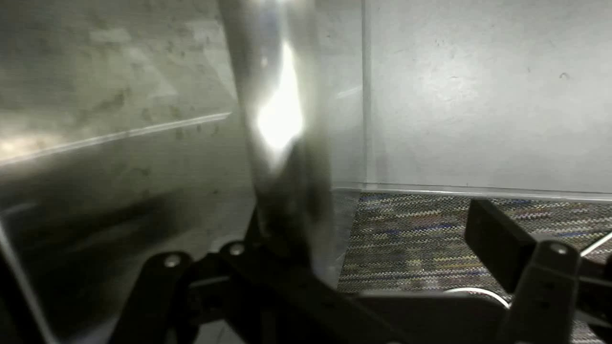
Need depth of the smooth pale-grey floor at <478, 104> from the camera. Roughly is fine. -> Estimated at 80 centimeters.
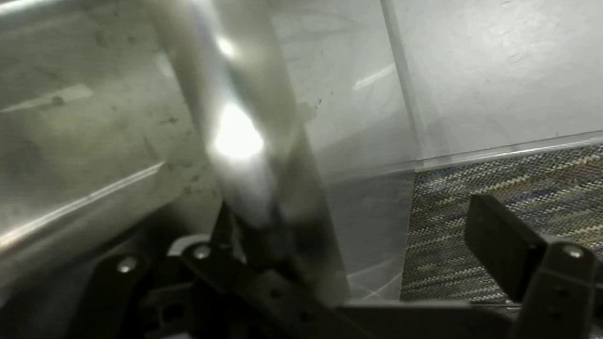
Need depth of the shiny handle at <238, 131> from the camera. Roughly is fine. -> Estimated at 11 centimeters.
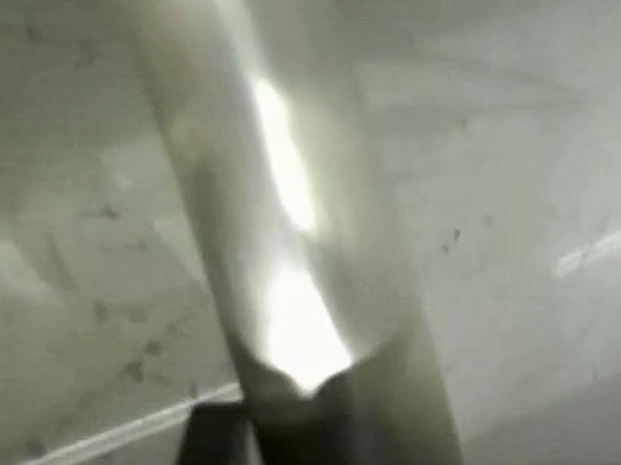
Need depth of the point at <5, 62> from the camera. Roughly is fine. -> Estimated at 19 centimeters.
